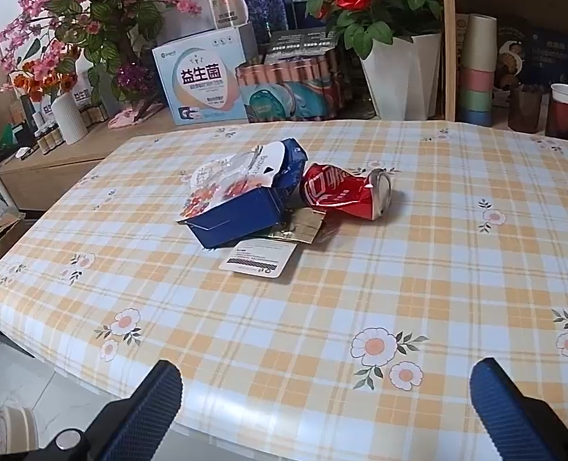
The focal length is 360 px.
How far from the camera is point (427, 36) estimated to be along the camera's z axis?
55.2 cm

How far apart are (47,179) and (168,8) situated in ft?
2.582

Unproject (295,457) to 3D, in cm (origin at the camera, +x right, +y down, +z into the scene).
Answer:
(0.4, 17.1, 23.7)

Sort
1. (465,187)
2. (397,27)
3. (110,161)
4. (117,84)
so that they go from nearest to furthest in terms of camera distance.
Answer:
(465,187) < (397,27) < (110,161) < (117,84)

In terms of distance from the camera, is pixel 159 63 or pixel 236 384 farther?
pixel 159 63

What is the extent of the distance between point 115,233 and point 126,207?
74 millimetres

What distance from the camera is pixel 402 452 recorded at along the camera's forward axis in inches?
8.47

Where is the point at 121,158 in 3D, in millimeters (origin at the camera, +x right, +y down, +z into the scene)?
(-384, -173, 787)

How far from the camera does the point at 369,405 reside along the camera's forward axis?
248 millimetres

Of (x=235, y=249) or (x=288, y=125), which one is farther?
(x=288, y=125)

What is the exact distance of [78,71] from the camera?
117.5 centimetres

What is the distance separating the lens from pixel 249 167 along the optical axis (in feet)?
1.548

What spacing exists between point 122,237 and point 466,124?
0.611 m

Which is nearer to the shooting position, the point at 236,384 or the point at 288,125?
the point at 236,384

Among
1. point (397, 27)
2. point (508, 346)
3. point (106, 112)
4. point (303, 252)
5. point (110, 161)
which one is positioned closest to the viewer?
point (508, 346)

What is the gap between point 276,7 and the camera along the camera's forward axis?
2.555 ft

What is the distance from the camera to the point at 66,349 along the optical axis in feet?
1.195

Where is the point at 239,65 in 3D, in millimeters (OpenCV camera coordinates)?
(-108, -372, 757)

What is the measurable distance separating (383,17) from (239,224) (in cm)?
44.5

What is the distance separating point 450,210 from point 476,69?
343mm

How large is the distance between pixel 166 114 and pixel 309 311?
983mm

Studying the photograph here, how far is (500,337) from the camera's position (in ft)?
0.865

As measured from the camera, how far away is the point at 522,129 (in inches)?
23.59
